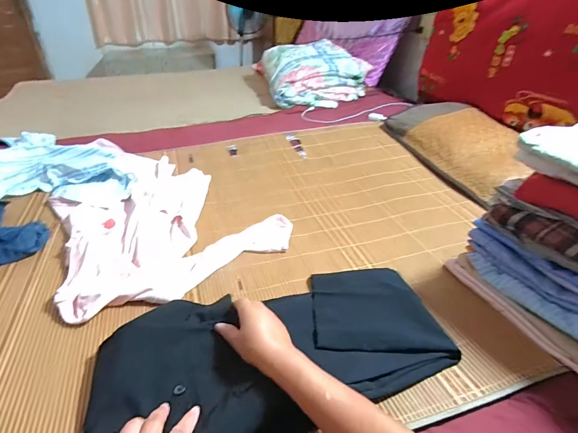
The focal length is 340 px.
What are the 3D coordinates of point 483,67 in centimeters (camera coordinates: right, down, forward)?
(64.4, -50.0, 118.6)

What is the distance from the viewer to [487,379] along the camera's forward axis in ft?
1.662

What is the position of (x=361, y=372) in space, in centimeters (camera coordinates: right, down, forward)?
(10.0, 22.1, 48.7)

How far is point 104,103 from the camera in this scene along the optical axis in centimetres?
143.6

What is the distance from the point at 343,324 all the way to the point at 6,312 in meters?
0.575

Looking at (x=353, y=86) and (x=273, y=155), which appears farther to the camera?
(x=353, y=86)

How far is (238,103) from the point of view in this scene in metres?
1.543

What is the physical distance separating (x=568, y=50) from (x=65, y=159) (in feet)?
4.710

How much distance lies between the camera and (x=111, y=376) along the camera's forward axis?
17.21 inches

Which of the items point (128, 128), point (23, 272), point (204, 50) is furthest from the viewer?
point (204, 50)

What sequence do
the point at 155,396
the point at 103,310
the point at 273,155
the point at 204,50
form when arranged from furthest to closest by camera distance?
the point at 204,50 > the point at 273,155 > the point at 103,310 > the point at 155,396

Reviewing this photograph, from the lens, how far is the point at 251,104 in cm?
153.1

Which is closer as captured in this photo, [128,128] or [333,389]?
[333,389]

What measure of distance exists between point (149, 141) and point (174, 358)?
89.7cm

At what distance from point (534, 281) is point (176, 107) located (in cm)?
143.6

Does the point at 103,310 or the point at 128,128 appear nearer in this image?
the point at 103,310

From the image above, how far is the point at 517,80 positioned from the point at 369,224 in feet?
2.401

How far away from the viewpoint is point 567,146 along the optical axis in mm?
541

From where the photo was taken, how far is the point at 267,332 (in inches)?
17.95

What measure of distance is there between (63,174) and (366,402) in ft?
2.985

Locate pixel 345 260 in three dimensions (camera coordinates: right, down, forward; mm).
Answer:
(118, 92, 722)

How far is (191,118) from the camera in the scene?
1.456 m

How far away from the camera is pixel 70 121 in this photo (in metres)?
1.316
